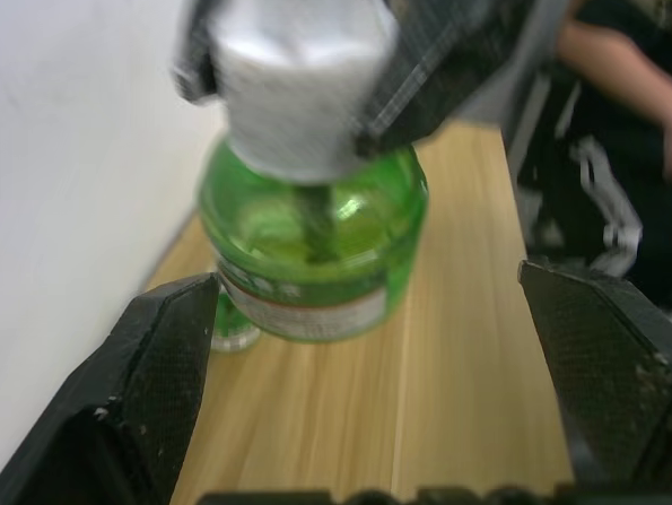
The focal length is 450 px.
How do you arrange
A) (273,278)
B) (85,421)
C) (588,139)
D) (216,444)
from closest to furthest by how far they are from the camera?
(85,421), (273,278), (216,444), (588,139)

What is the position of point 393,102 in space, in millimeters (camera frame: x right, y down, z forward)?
(9, -24, 72)

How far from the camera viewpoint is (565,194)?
87.4 cm

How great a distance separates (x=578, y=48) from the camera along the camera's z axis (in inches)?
32.47

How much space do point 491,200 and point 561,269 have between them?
0.426m

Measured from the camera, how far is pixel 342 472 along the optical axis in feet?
0.862

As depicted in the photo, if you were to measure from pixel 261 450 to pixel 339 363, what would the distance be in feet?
0.260

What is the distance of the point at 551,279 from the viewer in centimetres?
9.2

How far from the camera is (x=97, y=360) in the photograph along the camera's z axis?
0.217 ft

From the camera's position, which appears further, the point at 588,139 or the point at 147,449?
the point at 588,139

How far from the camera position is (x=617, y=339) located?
70mm

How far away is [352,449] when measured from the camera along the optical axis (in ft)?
0.897

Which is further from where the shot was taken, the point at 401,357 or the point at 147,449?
the point at 401,357

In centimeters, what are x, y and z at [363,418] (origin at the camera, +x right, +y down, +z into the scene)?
(1.7, 10.7, 28.9)

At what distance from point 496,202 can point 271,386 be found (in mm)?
325

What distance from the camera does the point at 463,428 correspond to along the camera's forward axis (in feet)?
0.945

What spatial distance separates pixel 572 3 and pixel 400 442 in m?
0.908

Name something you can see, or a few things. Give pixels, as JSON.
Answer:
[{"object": "person", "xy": [636, 75]}, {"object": "green liquid bottle", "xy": [315, 237]}]
